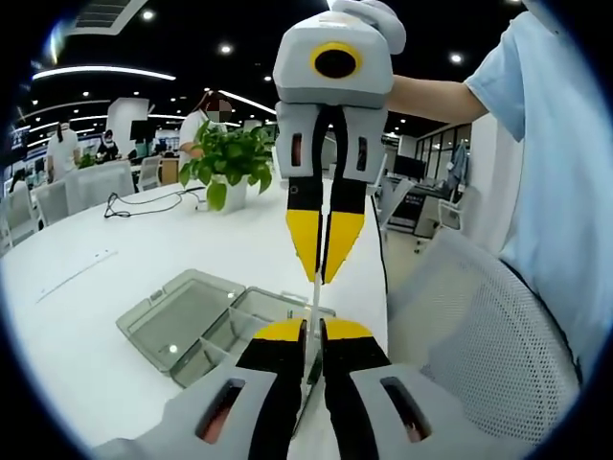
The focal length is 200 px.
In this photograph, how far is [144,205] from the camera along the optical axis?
60.8cm

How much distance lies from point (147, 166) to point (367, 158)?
117.47 inches

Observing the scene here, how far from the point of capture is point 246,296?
0.24 m

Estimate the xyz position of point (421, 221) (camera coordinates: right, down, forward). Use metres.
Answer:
(1.736, -0.120, 2.856)

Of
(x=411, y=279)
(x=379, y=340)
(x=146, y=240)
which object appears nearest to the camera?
(x=379, y=340)

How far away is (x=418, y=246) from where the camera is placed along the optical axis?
8.619 ft

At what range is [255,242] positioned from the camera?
464 mm

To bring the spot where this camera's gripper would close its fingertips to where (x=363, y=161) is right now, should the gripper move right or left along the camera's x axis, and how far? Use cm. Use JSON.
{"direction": "right", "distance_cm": 3.0}

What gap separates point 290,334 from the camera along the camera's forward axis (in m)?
0.09

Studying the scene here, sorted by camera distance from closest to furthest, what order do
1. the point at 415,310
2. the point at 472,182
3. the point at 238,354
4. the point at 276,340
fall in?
the point at 276,340 < the point at 238,354 < the point at 415,310 < the point at 472,182

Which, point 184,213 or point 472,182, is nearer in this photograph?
point 184,213

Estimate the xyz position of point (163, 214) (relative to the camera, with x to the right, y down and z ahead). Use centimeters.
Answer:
(-50.8, -5.2, 55.7)

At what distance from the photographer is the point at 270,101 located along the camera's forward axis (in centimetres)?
469.1

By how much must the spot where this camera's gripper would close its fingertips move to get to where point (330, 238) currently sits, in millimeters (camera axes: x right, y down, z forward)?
(8, -53, 4)

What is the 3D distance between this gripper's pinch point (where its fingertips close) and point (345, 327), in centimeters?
3.0

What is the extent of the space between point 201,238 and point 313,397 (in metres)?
0.43

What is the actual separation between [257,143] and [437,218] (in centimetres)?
301.2

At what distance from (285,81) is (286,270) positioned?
12.79 inches

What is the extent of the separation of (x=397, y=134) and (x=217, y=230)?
6085mm

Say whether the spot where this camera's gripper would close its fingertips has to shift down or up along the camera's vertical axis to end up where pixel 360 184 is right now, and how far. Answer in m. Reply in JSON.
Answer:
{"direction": "up", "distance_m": 0.086}

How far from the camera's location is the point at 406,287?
1.011 feet

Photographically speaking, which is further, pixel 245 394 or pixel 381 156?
pixel 381 156

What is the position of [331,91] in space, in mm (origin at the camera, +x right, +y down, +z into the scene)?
(13, -90, 109)

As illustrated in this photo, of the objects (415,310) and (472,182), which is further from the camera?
(472,182)

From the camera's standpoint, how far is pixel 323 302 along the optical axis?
305 mm

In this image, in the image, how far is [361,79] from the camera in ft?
0.31

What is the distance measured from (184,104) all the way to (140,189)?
3680 mm
